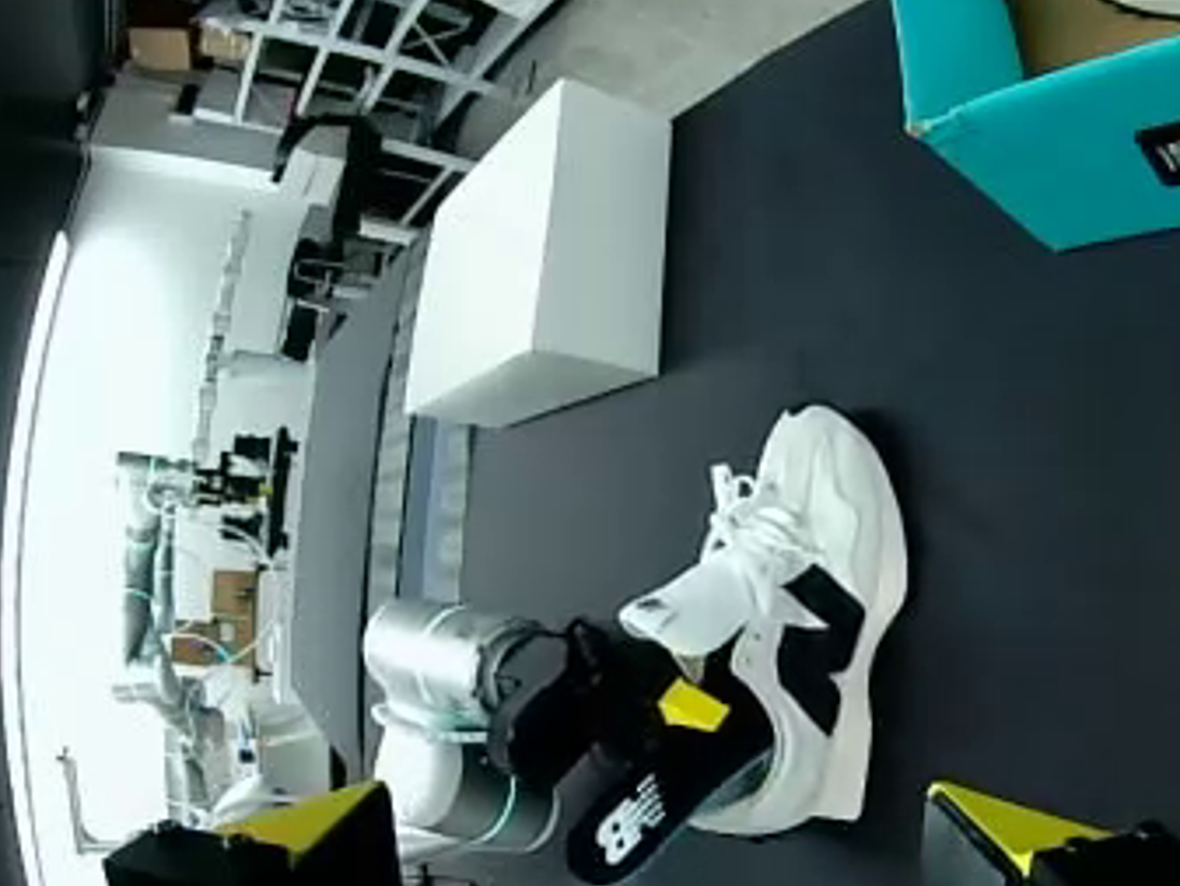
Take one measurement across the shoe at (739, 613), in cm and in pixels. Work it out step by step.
Real size ~ 15.0 cm
Opposite edges: (646, 595), (876, 641)
Size in the image = sqrt((876 - 646)**2 + (641 - 595)**2) = 235 px
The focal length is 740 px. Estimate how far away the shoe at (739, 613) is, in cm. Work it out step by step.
Distance from the camera = focal length * real size / size in the image = 740 * 15.0 / 235 = 47.2 cm
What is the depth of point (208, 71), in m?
3.62
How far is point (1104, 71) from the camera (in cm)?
21.4
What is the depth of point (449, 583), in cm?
112.2
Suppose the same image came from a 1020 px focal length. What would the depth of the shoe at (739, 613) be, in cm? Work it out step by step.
Distance from the camera = focal length * real size / size in the image = 1020 * 15.0 / 235 = 65.1 cm
